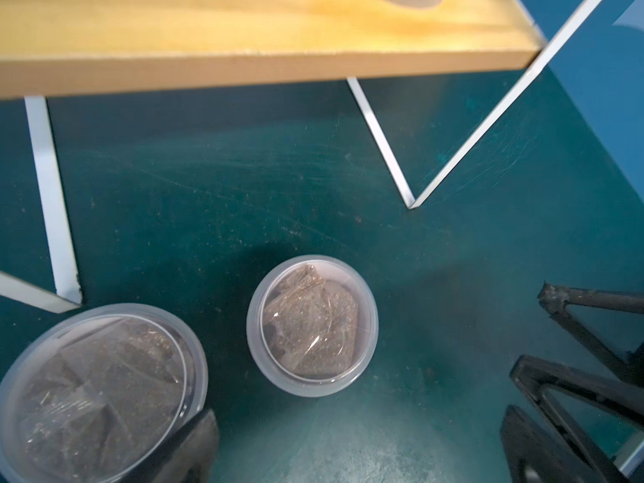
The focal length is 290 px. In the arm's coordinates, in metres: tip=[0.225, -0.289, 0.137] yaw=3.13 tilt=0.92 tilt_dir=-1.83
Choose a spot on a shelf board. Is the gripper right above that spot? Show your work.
Shelf board: pixel (57, 33)
Going straight down, the gripper lands at: (320, 398)
Error right in the image ~ -0.096 m
Error up in the image ~ 0.089 m
Image right, in the arm's axes = (cos(yaw), sin(yaw)) = (cos(3.13), sin(3.13)) = (-1.000, 0.012)
Image up, in the arm's axes = (-sin(yaw), cos(yaw)) = (-0.012, -1.000)
Move = error right * image right + error up * image up = -0.096 * (-1.000, 0.012) + 0.089 * (-0.012, -1.000) = (0.095, -0.090) m
Goal = tip + move = (0.225, -0.289) + (0.095, -0.090) = (0.320, -0.379) m
Length of the move = sqrt(0.095**2 + (-0.090)**2) = 0.131 m
Lined up (within 0.02 m)? 0.131 >= 0.02, so no
